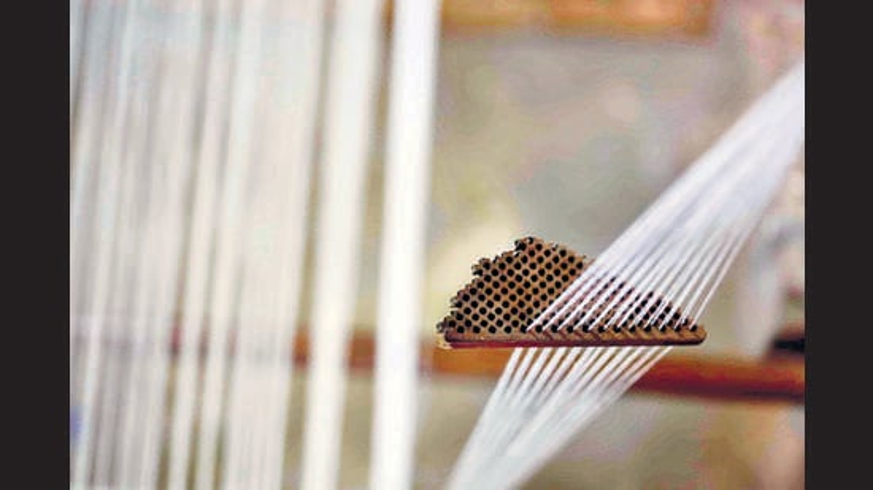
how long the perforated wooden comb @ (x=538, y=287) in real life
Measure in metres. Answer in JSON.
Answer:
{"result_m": 0.190}
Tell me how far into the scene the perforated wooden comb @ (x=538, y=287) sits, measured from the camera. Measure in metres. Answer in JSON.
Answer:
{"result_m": 1.017}
